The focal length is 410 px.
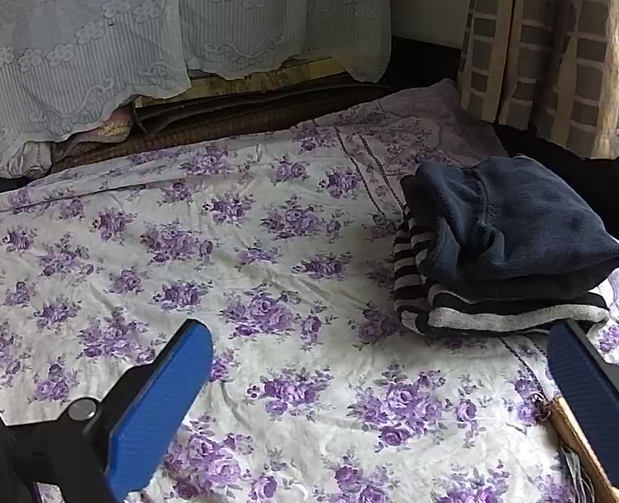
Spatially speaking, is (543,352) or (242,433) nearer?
(242,433)

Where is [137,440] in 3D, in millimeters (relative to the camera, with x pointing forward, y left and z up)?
(77, 39, -41)

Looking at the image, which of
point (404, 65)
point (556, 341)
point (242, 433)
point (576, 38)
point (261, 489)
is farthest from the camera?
point (404, 65)

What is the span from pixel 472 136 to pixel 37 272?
26.94 inches

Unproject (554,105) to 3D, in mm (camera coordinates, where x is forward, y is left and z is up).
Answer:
(476, -342, 205)

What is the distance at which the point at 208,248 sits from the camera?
1.510 ft

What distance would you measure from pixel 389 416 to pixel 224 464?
12.8 centimetres

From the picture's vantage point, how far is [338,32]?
74.1cm

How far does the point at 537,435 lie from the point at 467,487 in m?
0.073

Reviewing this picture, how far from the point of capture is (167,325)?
0.378 metres

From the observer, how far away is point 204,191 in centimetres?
53.2

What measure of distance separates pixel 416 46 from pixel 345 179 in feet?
1.512

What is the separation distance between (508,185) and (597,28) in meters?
0.251

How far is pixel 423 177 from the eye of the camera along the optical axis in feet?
1.272

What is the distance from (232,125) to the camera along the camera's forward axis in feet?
2.300

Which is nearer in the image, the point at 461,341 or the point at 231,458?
the point at 231,458

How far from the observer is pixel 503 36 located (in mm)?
481

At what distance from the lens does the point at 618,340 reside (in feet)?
1.008

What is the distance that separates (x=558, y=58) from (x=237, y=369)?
56.2 cm

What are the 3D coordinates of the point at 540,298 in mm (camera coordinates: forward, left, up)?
(303, -192, -43)

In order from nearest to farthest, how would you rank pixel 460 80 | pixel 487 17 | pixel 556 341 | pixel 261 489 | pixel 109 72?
pixel 556 341
pixel 261 489
pixel 487 17
pixel 109 72
pixel 460 80

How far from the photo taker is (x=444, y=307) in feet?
1.008

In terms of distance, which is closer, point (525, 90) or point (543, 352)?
point (543, 352)
